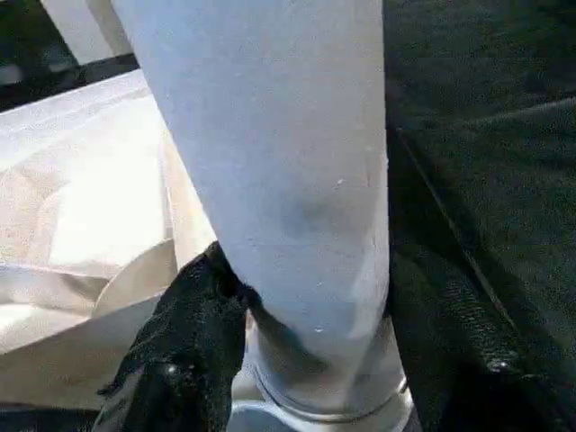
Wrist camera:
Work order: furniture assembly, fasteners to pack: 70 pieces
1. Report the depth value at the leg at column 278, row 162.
Approximately 0.059 m.
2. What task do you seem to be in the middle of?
Handling a white tapered part
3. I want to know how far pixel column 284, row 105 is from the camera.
About 0.054 m.
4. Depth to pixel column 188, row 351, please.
I'd say 0.068 m.
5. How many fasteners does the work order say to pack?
70 pieces
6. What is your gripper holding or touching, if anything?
The dark gripper fingers are on either side of a smooth, white, tapered piece and seem to be holding it.
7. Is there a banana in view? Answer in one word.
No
